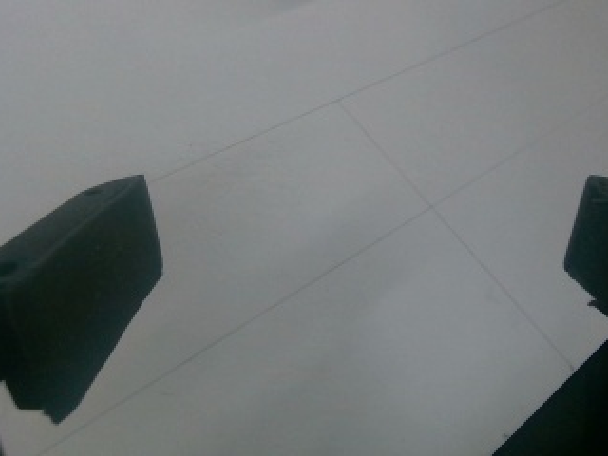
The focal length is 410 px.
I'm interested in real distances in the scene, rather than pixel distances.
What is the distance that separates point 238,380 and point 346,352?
49 millimetres

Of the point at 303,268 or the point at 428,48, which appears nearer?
the point at 303,268

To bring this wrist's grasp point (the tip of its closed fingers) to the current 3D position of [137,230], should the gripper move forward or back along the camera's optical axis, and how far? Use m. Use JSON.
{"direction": "back", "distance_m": 0.026}

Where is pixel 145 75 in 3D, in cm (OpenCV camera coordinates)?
(-9.7, -9.4, 26.1)

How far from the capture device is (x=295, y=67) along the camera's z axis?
27.3cm

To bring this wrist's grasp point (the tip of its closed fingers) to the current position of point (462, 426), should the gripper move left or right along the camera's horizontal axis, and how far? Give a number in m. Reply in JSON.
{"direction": "right", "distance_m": 0.056}

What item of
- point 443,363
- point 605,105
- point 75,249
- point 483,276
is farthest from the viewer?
point 605,105

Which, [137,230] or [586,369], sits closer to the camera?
[137,230]

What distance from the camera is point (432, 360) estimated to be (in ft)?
0.62

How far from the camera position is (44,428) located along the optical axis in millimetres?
168

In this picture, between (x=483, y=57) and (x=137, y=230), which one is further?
(x=483, y=57)

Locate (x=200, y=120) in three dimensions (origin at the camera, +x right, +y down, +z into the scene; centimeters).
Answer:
(-6.0, -6.3, 24.6)

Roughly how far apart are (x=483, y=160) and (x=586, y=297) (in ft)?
0.32

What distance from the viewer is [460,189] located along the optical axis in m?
0.23

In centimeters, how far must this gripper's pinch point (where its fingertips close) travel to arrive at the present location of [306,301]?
10.0

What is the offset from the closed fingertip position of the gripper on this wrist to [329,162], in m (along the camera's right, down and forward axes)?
(0.002, -0.033, 0.131)

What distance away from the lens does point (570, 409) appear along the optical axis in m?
0.18

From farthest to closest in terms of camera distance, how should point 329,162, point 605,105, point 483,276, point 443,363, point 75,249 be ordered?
1. point 605,105
2. point 329,162
3. point 483,276
4. point 443,363
5. point 75,249

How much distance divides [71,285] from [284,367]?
13.2 cm

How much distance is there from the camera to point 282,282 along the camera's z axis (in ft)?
0.66

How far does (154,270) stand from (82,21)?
26.5 cm

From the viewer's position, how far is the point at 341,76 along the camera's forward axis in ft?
0.89

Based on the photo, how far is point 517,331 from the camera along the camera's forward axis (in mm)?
197

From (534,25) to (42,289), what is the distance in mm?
375

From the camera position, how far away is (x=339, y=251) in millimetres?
211

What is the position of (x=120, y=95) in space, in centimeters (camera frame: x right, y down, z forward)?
(-10.8, -7.8, 25.1)

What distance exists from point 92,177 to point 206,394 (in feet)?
0.42
